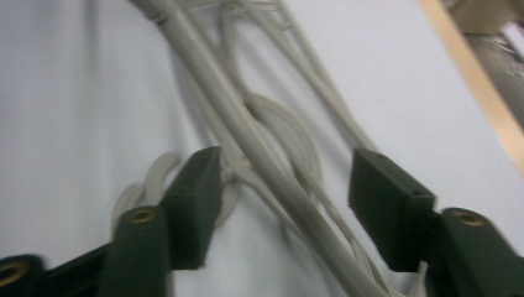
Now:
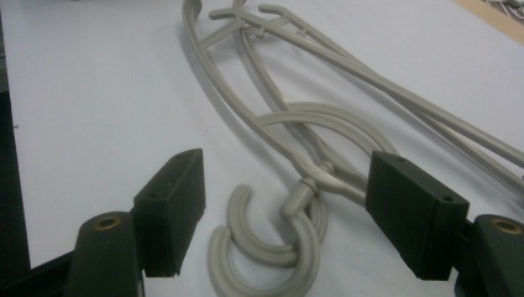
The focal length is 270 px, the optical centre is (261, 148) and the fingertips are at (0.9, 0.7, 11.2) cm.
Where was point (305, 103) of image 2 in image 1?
[261, 96]
